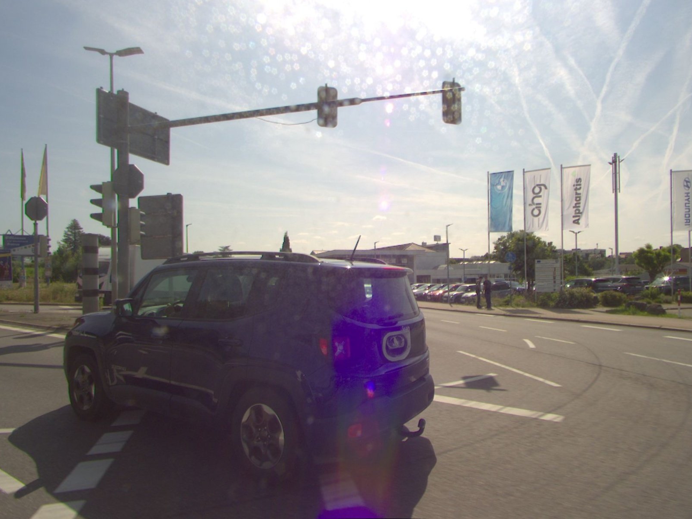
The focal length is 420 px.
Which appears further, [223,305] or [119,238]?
[119,238]

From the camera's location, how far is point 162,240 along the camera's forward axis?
19.9 metres

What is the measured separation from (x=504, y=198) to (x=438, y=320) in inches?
959

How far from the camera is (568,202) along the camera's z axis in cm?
2436

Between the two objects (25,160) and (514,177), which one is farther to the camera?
(25,160)

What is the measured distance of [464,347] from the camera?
962cm

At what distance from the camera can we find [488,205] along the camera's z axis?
85.2 ft

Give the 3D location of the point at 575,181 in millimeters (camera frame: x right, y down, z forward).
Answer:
(13450, -4405, 24211)

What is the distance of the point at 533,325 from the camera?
596 inches

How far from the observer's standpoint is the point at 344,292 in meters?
2.91

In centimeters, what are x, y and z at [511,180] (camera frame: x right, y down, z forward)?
(1005, -463, 2527)

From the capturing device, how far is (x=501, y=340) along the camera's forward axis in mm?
10944

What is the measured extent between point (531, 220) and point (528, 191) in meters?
1.70

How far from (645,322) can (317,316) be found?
1660 centimetres

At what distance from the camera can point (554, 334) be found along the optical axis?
487 inches

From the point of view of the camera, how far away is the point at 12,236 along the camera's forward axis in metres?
35.6

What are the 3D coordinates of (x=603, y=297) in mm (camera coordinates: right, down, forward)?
(14318, 2033, 22639)

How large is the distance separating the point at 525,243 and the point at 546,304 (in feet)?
13.5

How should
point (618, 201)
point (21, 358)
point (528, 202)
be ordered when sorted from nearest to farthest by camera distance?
point (21, 358)
point (528, 202)
point (618, 201)

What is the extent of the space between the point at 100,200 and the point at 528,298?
2195cm

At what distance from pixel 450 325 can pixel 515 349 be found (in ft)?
21.8

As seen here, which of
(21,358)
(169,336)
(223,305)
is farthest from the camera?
(21,358)
